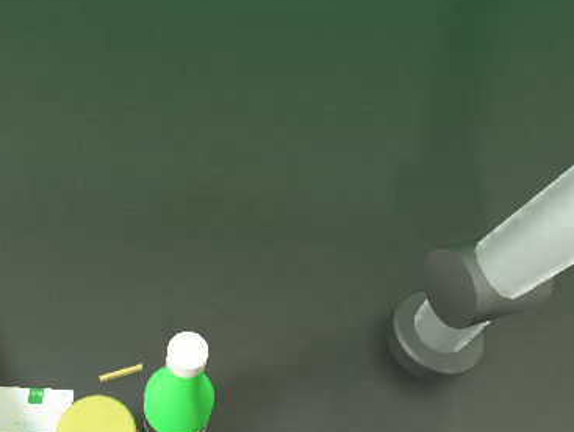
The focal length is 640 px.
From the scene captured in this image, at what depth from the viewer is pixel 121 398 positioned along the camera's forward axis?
66.1cm

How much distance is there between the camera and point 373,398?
726 millimetres

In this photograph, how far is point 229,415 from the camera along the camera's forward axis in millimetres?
676

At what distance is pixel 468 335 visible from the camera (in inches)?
27.94

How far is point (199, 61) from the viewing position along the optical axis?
1005mm
